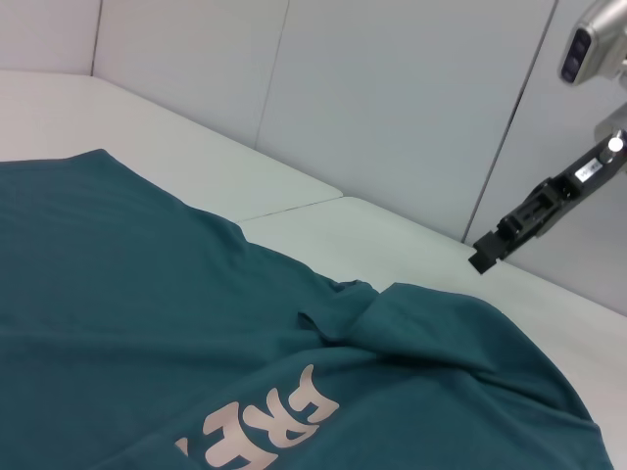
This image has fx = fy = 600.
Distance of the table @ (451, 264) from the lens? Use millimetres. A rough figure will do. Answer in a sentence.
I'd say 747mm.

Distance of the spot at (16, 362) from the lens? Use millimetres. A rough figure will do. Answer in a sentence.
I'd say 362mm.

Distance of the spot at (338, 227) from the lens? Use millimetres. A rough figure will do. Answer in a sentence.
I'd say 759mm.

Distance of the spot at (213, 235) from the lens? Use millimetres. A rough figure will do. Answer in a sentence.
I'd say 608mm.

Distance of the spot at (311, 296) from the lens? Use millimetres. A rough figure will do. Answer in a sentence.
I'd say 543mm.

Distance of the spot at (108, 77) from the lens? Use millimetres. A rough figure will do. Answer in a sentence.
I'd say 1148mm.

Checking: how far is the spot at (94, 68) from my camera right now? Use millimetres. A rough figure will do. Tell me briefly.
Close to 1156mm.

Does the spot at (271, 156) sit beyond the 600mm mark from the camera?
yes

